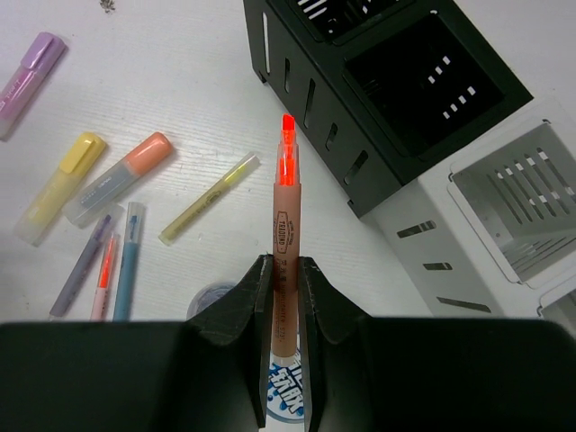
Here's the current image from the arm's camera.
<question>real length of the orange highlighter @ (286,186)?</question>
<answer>Best guess, 0.104 metres.</answer>
